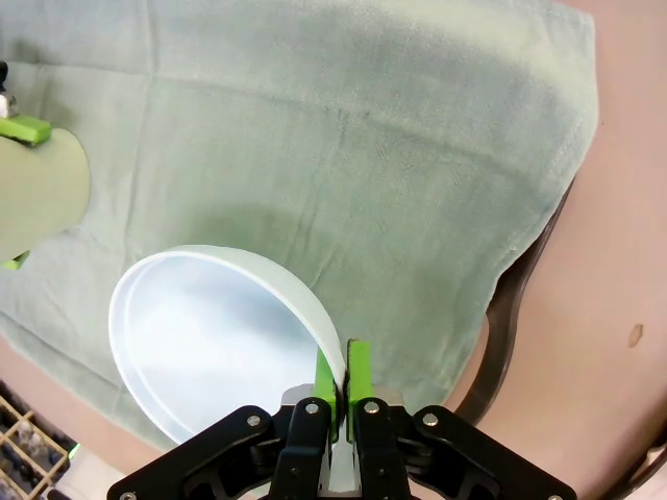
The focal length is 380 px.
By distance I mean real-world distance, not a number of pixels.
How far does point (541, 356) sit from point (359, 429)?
0.456ft

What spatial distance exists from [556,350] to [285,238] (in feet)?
0.515

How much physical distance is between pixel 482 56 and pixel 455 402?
178mm

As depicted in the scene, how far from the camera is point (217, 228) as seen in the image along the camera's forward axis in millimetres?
186

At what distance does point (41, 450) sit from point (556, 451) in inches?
120.09

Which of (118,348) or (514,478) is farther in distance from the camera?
(118,348)

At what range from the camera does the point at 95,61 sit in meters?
0.166

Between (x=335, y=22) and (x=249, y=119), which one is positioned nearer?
(x=335, y=22)

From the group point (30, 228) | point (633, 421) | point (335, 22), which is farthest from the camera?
point (633, 421)

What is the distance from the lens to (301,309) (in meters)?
0.127

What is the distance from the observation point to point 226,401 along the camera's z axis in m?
0.177

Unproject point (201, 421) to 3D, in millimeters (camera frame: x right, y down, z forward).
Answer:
(-68, 83, 172)

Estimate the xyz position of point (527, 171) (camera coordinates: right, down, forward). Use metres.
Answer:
(0.077, -0.034, 0.135)

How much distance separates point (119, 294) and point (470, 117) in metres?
0.171

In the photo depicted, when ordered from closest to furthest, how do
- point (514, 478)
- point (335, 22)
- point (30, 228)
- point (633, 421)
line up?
point (514, 478) → point (335, 22) → point (30, 228) → point (633, 421)

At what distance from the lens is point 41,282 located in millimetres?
237

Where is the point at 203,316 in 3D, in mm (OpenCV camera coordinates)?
(-62, 28, 170)

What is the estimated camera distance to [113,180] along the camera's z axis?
0.619ft

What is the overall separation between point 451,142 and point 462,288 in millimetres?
67

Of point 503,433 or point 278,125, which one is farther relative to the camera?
point 503,433

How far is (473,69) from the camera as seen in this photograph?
5.12 inches

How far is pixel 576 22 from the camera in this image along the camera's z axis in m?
0.122

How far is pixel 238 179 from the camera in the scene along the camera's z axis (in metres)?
0.176
